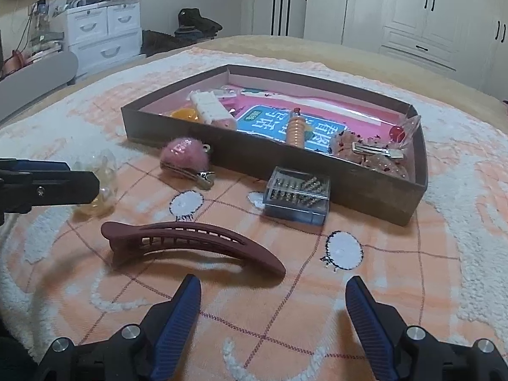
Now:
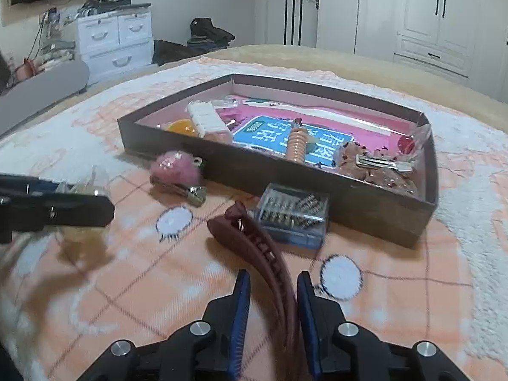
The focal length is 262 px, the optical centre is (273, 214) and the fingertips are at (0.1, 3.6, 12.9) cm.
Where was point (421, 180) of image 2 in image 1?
[411, 166]
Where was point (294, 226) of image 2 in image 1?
[300, 205]
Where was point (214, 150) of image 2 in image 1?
[220, 137]
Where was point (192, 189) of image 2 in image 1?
[202, 174]
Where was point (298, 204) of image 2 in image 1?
[302, 185]
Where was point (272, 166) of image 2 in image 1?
[277, 151]
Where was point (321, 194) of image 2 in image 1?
[323, 176]
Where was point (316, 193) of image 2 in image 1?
[318, 175]
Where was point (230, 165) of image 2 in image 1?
[237, 150]
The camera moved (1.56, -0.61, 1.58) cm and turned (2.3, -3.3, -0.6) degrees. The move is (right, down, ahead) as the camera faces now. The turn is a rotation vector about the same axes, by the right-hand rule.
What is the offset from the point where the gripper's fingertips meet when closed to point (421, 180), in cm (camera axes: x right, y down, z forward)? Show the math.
Match in image 1: (411, 166)
Lens distortion: too large to triangulate
Depth ≈ 19.4 cm
Right of the camera ≈ 12.5 cm
Down from the camera ≈ -2.9 cm
From the fingertips = (right, down, depth) - fingertips = (12.5, -2.9, 19.4) - (0.1, 3.6, 12.9) = (12.4, -6.5, 6.5) cm
If I closed now, would that point be between the fingertips? no
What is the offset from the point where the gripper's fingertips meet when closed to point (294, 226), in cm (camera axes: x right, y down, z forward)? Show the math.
Match in image 1: (300, 205)
Lens distortion: small
Without the rotation = (300, 205) rotated by (-2.3, 3.3, 0.6) degrees = (315, 216)
Shift in x = 315 - 294 = 21 px
Pixels from centre = 315 - 273 = 42 px
Depth = (focal length × move right - pixels from centre × move ahead) / shift = (262 × 1.56 - 42 × 1.58) / 21 = (408.72 - 66.36) / 21 = 342.36 / 21 = 16.3 cm
Right of the camera = (x - centre x) × depth / focal length = (294 - 273) × 16.3 / 262 = 1.3 cm
Down from the camera = (y - centre y) × depth / focal length = (226 - 214) × 16.3 / 262 = 0.7 cm
From the fingertips = (right, down, depth) - fingertips = (1.3, 0.7, 16.3) - (0.1, 3.6, 12.9) = (1.2, -2.9, 3.4) cm
If I closed now, would that point be between the fingertips? no
